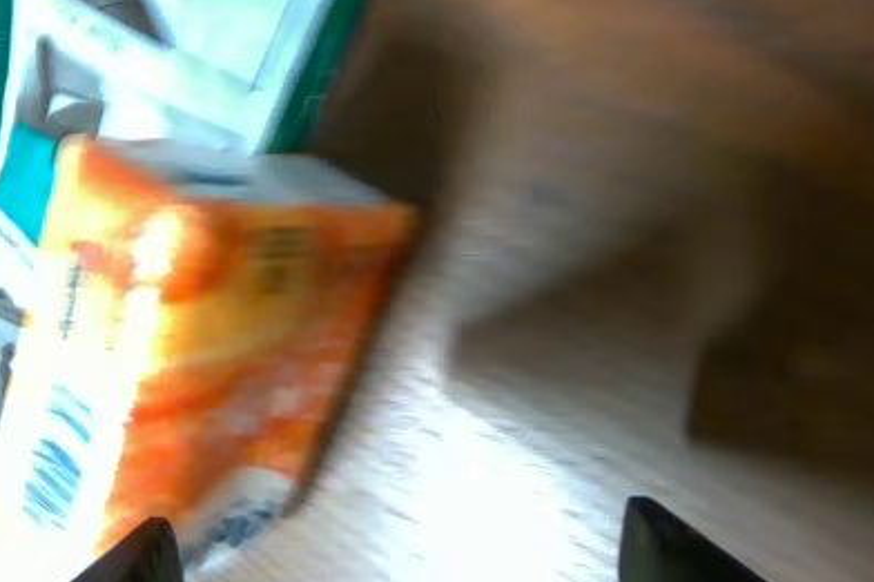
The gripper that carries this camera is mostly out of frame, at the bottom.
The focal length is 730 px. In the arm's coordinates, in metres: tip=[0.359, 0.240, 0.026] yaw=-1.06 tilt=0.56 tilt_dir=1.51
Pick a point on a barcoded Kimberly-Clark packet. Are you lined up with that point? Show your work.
Barcoded Kimberly-Clark packet: at (105, 23)
Going straight down, the gripper lands at: (481, 482)
Offset right in the image ≈ -0.063 m
Offset up in the image ≈ 0.079 m
Image right, in the arm's axes = (cos(yaw), sin(yaw)) = (cos(-1.06), sin(-1.06)) = (0.489, -0.872)
Image up, in the arm's axes = (-sin(yaw), cos(yaw)) = (0.872, 0.489)
Move = offset right * image right + offset up * image up = -0.063 * (0.489, -0.872) + 0.079 * (0.872, 0.489) = (0.038, 0.094) m
Goal = tip + move = (0.359, 0.240) + (0.038, 0.094) = (0.397, 0.334) m
Distance to move = sqrt(0.038^2 + 0.094^2) = 0.101 m
Lined up (within 0.02 m)? 0.101 >= 0.02, so no
